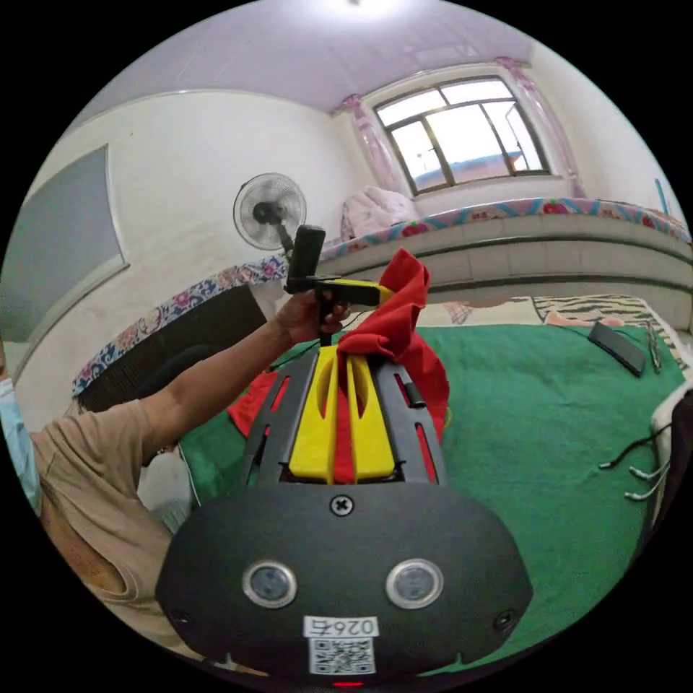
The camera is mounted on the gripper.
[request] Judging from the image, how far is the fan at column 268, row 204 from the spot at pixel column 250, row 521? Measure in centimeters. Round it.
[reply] roughly 145 cm
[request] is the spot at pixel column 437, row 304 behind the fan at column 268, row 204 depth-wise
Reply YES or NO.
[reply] NO
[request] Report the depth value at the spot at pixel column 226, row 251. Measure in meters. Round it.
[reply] roughly 1.37 m
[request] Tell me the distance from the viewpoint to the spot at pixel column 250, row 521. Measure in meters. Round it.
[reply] roughly 0.04 m
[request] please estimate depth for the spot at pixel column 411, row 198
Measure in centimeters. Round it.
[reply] roughly 256 cm
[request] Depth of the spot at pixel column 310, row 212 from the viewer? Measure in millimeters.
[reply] roughly 2132 mm
